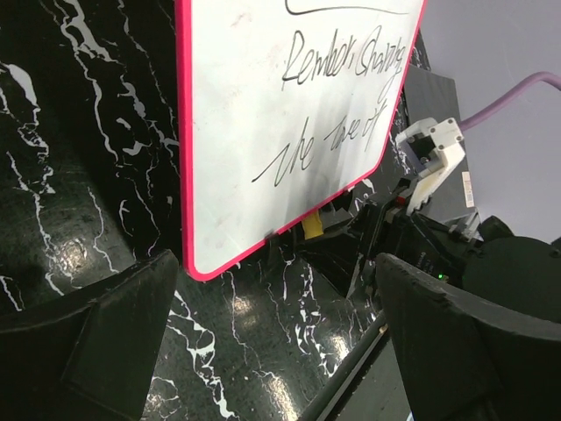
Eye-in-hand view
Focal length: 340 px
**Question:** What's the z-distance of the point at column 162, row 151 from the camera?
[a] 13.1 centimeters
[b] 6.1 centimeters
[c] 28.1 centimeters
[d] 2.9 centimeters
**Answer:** c

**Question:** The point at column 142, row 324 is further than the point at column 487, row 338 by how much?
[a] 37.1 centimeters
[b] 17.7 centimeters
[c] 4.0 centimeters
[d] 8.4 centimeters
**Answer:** c

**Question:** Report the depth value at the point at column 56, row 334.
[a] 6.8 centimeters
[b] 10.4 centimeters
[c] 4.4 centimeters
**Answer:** a

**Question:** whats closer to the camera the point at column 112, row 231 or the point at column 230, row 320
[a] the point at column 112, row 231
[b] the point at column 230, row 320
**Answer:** a

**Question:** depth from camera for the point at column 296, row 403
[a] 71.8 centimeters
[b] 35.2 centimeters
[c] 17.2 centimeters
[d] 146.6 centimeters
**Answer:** b

